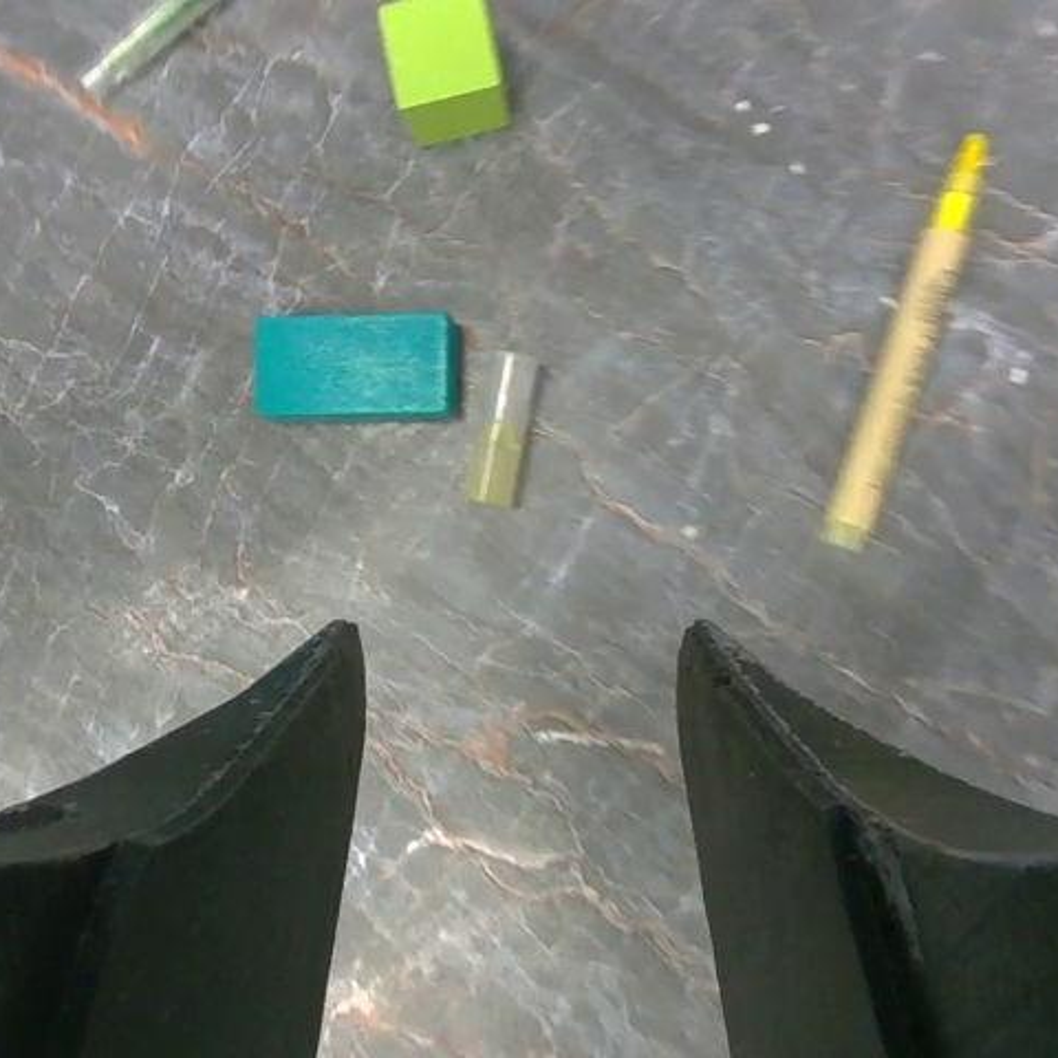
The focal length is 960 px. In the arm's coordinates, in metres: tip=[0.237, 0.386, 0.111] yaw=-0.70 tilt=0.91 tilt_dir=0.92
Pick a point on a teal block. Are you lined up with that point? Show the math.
Teal block: at (351, 369)
Spot straight below the gripper: (550, 603)
Error right in the picture ~ -0.049 m
Error up in the picture ~ 0.058 m
Picture right, in the arm's axes = (cos(yaw), sin(yaw)) = (cos(-0.70), sin(-0.70)) = (0.765, -0.644)
Picture up, in the arm's axes = (-sin(yaw), cos(yaw)) = (0.644, 0.765)
Move = error right * picture right + error up * picture up = -0.049 * (0.765, -0.644) + 0.058 * (0.644, 0.765) = (0.000, 0.076) m
New position = tip + move = (0.237, 0.386) + (0.000, 0.076) = (0.237, 0.462) m
Distance to move = sqrt(0.000**2 + 0.076**2) = 0.076 m
Lined up (within 0.02 m)? 0.076 >= 0.02, so no
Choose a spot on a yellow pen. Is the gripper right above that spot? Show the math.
Yellow pen: at (935, 270)
Spot straight below the gripper: (550, 603)
Error right in the picture ~ 0.094 m
Error up in the picture ~ 0.081 m
Picture right, in the arm's axes = (cos(yaw), sin(yaw)) = (cos(-0.70), sin(-0.70)) = (0.765, -0.644)
Picture up, in the arm's axes = (-sin(yaw), cos(yaw)) = (0.644, 0.765)
Move = error right * picture right + error up * picture up = 0.094 * (0.765, -0.644) + 0.081 * (0.644, 0.765) = (0.124, 0.001) m
New position = tip + move = (0.237, 0.386) + (0.124, 0.001) = (0.361, 0.387) m
Distance to move = sqrt(0.124**2 + 0.001**2) = 0.124 m
Lined up (within 0.02 m)? 0.124 >= 0.02, so no
